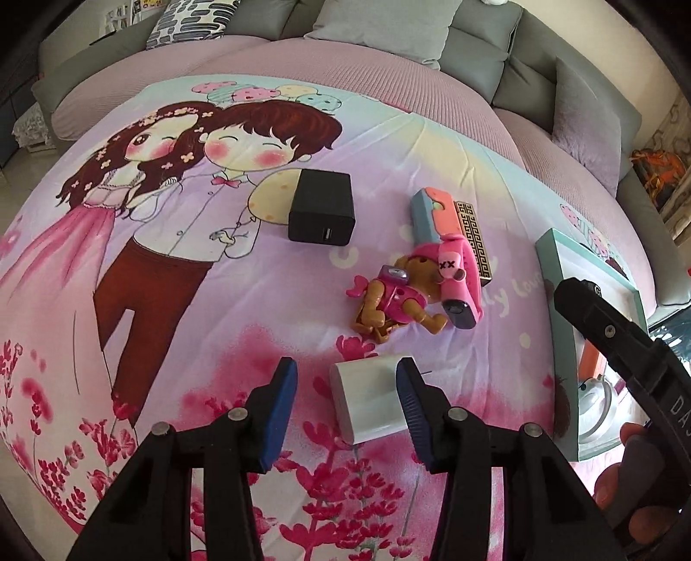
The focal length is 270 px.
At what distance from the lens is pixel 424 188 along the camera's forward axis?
206 mm

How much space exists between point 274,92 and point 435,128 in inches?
8.81

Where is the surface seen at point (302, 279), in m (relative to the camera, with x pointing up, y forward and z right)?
(0.011, 0.167, -0.027)

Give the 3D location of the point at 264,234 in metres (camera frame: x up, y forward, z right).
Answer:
(0.044, 0.176, -0.055)

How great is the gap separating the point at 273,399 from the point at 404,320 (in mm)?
92

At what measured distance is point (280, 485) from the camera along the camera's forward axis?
0.111m

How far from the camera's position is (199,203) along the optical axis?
6.90 inches

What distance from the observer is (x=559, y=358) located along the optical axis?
0.172 m

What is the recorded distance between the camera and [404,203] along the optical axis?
215 millimetres

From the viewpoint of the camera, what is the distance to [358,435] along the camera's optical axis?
116mm

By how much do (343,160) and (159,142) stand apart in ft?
0.650

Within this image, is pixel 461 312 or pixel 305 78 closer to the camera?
pixel 461 312

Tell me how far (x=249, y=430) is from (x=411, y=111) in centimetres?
43.4

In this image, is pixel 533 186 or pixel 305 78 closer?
pixel 533 186

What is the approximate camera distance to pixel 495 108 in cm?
64.8

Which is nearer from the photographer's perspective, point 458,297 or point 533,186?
point 458,297

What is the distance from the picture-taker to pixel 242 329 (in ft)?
0.473
